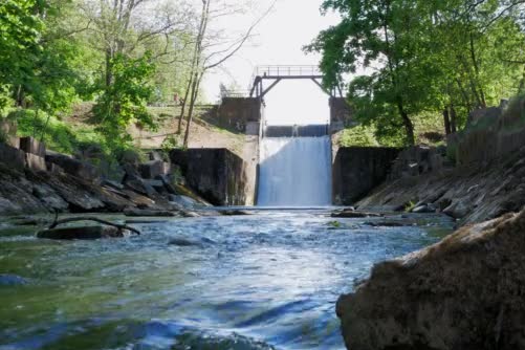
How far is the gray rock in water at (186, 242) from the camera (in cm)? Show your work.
Edge pixels: (168, 242), (200, 242)
Real span ~ 31.8 cm
Apparent span = 200 - 168 = 32 px
Focal length ~ 560 px
Depth = focal length * real span / apparent span = 560 * 31.8 / 32 = 556.5 cm
